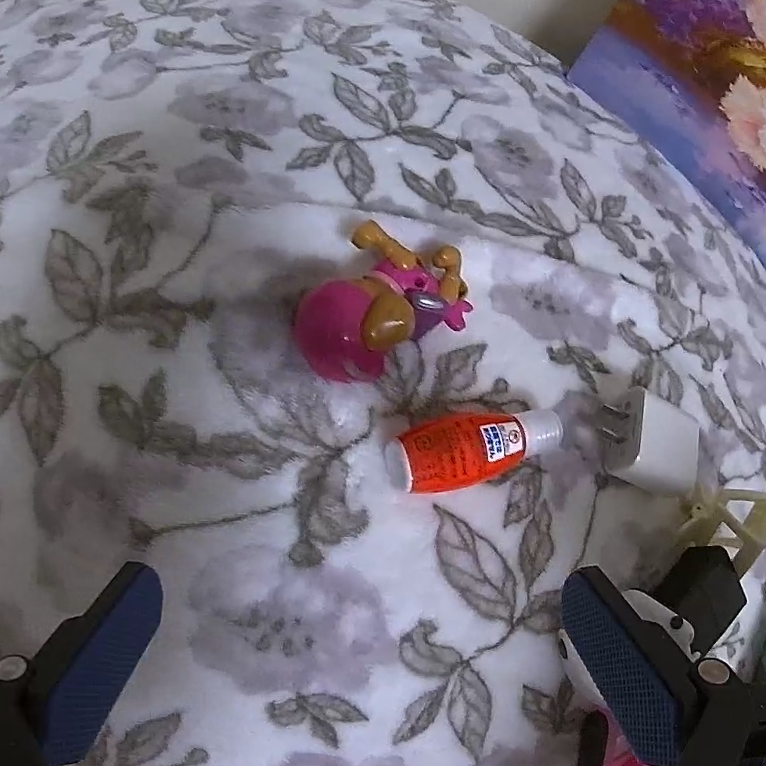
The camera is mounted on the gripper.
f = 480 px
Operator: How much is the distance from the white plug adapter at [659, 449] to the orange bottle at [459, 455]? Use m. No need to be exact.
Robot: 0.10 m.
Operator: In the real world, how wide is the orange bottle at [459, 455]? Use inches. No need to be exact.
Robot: 1 in.
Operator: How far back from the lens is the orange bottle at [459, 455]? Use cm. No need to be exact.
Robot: 17 cm.
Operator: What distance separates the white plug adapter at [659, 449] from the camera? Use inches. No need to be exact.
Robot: 7 in.
